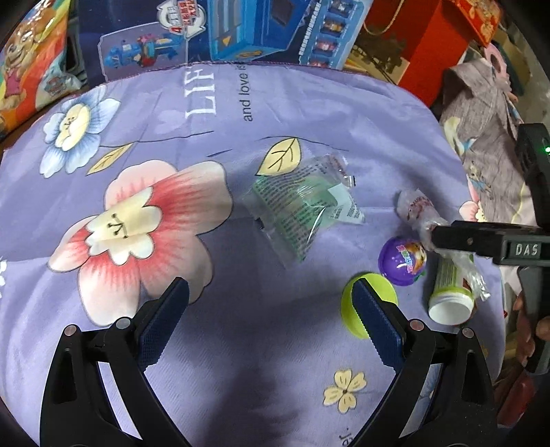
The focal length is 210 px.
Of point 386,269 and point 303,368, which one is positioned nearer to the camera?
point 303,368

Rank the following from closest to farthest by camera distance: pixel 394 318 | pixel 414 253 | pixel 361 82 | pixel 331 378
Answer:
pixel 394 318, pixel 331 378, pixel 414 253, pixel 361 82

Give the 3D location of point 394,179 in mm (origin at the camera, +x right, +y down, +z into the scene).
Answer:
(161, -56, 233)

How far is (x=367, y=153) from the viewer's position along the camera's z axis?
23.9cm

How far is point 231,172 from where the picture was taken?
0.162 meters

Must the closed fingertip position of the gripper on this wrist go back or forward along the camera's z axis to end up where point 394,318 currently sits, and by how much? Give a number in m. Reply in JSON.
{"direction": "back", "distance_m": 0.060}

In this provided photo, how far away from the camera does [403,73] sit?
0.347m

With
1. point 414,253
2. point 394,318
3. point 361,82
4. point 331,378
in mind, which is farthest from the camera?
point 361,82

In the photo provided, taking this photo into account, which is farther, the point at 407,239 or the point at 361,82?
the point at 361,82

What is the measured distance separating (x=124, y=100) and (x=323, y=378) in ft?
1.128

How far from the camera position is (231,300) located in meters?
0.139

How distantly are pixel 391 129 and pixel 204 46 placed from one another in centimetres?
30.5

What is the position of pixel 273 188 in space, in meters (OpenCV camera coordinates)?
(0.004, -0.028, 0.166)

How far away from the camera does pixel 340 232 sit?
18.3cm

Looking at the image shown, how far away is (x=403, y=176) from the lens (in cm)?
24.1

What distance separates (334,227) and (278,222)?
0.059 meters

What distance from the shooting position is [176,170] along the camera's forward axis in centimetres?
17.8

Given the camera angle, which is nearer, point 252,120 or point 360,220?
point 360,220

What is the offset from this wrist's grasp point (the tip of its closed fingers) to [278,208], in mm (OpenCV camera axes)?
(7, -46, 29)

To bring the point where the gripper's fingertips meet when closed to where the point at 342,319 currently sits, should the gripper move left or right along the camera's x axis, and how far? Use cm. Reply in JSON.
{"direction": "right", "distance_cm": 5.8}

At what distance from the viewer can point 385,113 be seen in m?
0.287

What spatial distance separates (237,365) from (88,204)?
0.627 feet

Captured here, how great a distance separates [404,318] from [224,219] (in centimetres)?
14.1

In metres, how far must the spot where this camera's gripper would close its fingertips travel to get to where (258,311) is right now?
0.029

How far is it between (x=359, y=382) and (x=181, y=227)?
190 millimetres

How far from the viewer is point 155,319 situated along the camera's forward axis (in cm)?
7.2

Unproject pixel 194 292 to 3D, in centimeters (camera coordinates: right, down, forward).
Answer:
(-5.2, 4.8, 13.6)
